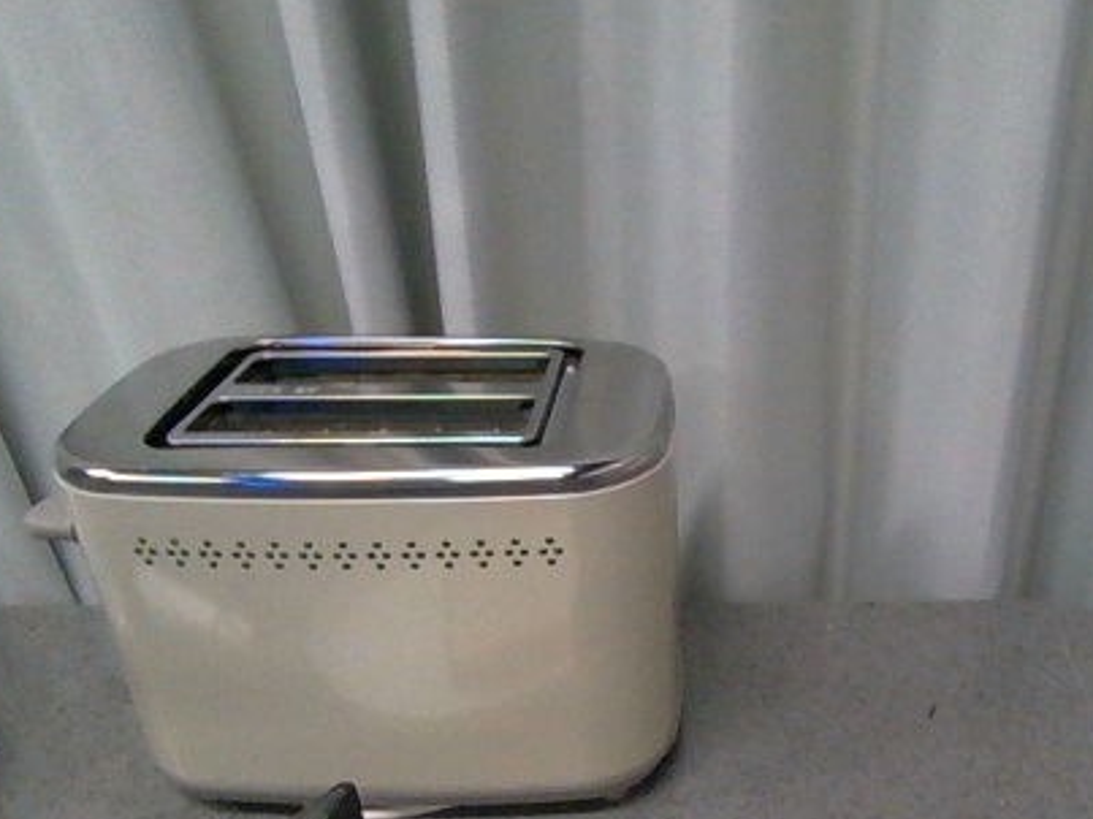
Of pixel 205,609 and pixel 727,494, pixel 205,609 is higher.
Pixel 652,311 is one hundred seventy-six millimetres above the work surface.
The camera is three hundred fifty-three millimetres above the work surface.
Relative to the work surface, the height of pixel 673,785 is zero millimetres.
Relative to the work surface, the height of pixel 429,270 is two hundred two millimetres.
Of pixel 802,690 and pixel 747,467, pixel 802,690 is lower.
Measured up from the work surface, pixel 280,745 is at fifty millimetres.
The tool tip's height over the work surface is two hundred eighty-four millimetres.
